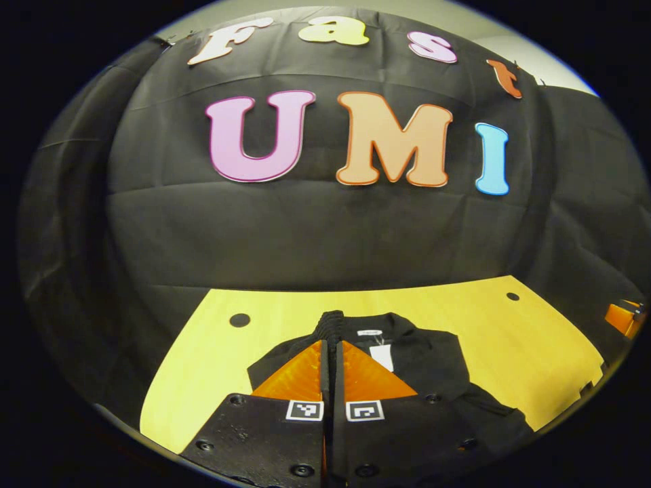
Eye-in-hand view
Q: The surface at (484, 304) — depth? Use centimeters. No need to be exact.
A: 49 centimeters
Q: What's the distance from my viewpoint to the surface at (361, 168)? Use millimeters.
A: 504 millimeters
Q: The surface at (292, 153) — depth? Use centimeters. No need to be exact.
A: 49 centimeters
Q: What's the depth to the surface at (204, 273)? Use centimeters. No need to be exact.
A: 58 centimeters
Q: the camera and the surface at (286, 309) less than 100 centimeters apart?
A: yes
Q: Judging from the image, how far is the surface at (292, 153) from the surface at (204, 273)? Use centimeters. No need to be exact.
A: 46 centimeters
